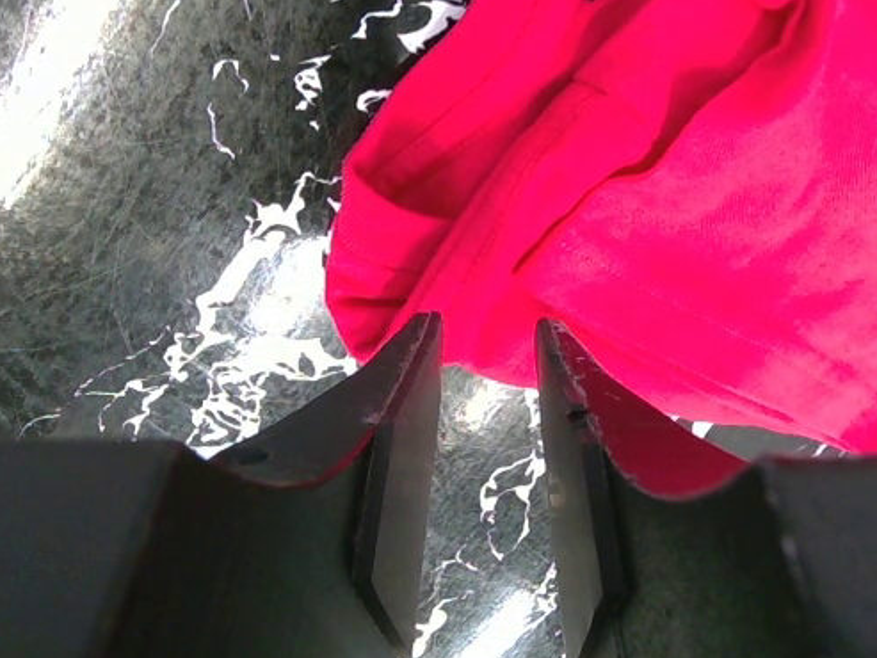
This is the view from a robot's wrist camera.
Q1. The red cloth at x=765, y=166, left of the hand or right of it? Answer in JSON.
A1. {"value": "right"}

Q2. how far forward along the gripper's axis is the red cloth relative to the finger tips
(in m) Answer in JSON.
A2. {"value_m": 0.044}

